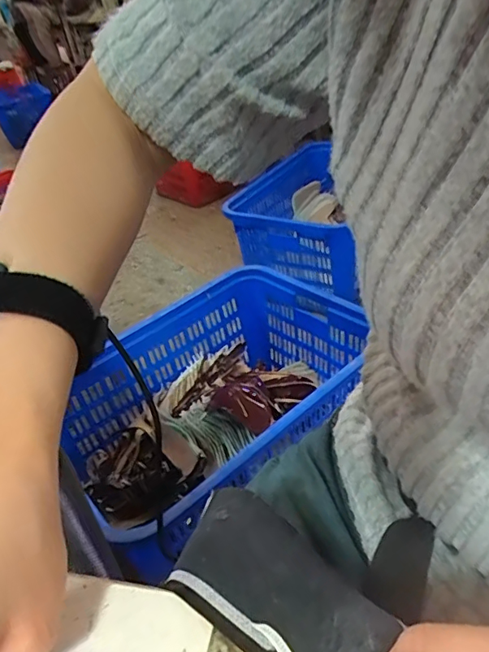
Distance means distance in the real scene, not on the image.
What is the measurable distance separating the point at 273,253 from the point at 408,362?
52.76 inches

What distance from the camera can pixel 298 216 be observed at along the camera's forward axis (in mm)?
1722

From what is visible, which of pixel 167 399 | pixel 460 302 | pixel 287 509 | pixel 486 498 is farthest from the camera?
pixel 167 399

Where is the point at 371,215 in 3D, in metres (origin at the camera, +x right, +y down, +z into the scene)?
(0.051, -0.044, 0.200)

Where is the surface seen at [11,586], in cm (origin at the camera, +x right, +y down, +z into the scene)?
(-7.6, 8.4, 16.2)

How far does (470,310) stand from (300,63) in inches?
5.36

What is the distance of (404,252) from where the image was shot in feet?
0.601

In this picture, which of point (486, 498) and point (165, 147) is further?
point (165, 147)

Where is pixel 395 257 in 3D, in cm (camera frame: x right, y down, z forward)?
(5.7, -2.6, 18.7)

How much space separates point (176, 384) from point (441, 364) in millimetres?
893

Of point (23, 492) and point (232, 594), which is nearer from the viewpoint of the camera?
point (23, 492)

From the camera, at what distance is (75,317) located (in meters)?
0.218

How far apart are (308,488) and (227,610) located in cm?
20.9

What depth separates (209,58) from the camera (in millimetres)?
223

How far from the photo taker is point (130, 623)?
20.2cm

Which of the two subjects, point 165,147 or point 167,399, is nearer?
point 165,147

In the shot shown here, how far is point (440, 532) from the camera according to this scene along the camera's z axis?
0.252 meters

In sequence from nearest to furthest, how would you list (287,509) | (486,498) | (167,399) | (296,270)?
(486,498), (287,509), (167,399), (296,270)

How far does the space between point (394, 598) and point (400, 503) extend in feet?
0.191

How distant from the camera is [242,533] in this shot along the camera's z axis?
0.778 feet

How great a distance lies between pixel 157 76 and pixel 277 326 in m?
1.010

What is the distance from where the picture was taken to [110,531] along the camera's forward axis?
0.679 meters

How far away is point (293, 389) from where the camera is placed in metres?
0.994
